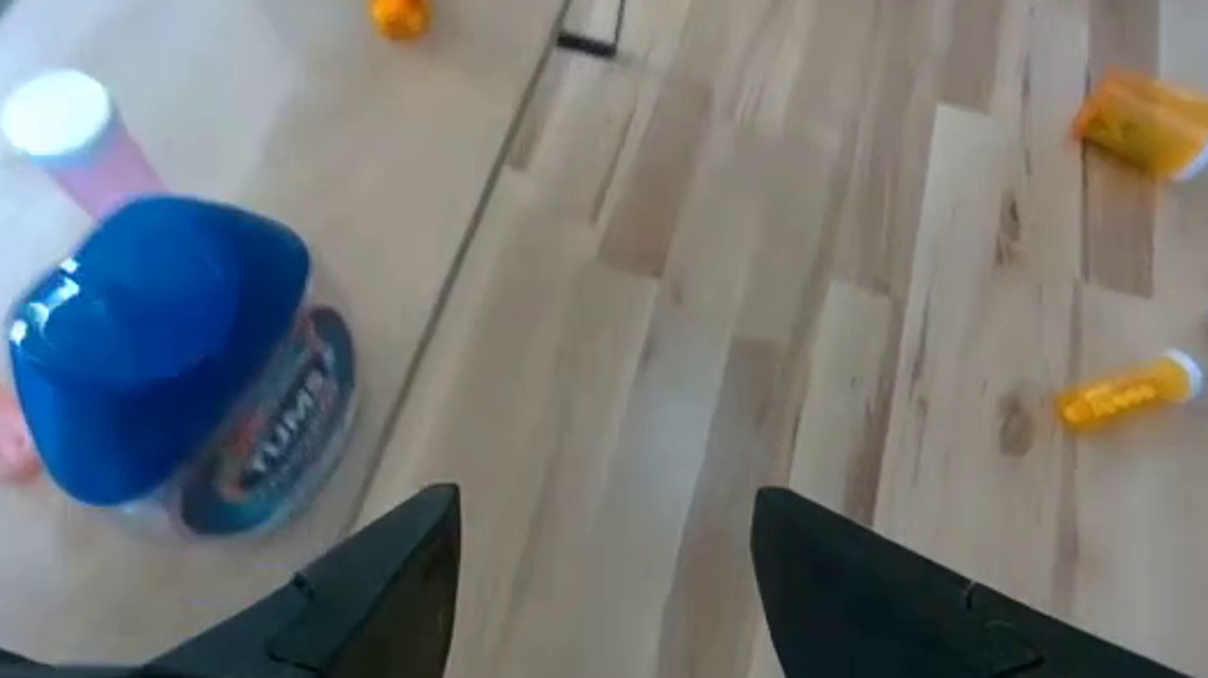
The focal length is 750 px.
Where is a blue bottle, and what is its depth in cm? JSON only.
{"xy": [186, 371], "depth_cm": 13.8}
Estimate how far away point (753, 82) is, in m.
0.463
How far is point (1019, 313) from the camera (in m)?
0.409
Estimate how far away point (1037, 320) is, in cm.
40.8
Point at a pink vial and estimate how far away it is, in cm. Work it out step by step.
Position in the image: (63, 123)
Endpoints: (42, 167), (120, 121)
Size in pixels = √((120 - 42)² + (167 - 121)²) = 91 px
True size ≈ 2.2 cm
Distance = focal length × true size / size in pixels = 750 × 2.2 / 91 = 18.1 cm
